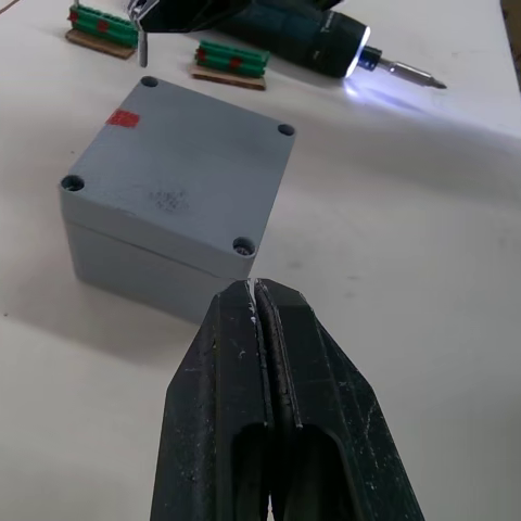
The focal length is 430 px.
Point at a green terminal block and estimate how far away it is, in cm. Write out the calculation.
Position in the image: (217, 56)
Edges: (195, 53), (265, 66)
Apparent size = sqrt((265 - 195)**2 + (66 - 53)**2) = 71 px
Physical size ~ 4.7 cm
Distance = focal length * physical size / apparent size = 430 * 4.7 / 71 = 28.5 cm
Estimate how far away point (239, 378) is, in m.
0.064
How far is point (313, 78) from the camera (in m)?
0.315
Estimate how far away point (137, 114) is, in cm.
17.0
